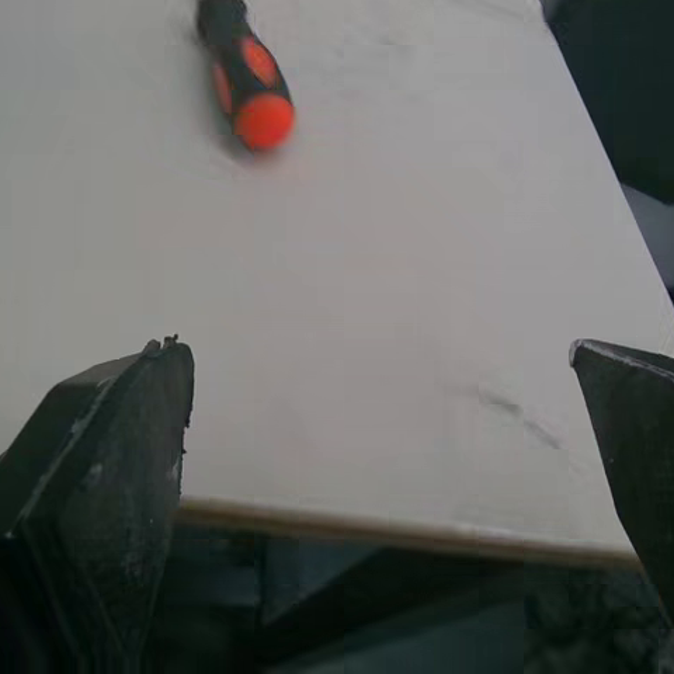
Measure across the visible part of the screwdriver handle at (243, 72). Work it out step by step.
Physical span ≈ 2.7 cm
Endpoints: (214, 84), (274, 60)
Span in pixels = √((274 − 214)² + (84 − 60)²) = 65 px
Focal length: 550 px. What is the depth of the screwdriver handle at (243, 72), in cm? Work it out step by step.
Depth = focal length × physical span / span in pixels = 550 × 2.7 / 65 = 22.8 cm
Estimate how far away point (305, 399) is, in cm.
16.6
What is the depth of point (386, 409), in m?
0.172
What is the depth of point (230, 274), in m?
0.187
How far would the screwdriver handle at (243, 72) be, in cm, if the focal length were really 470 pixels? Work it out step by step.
Depth = focal length × physical span / span in pixels = 470 × 2.7 / 65 = 19.5 cm
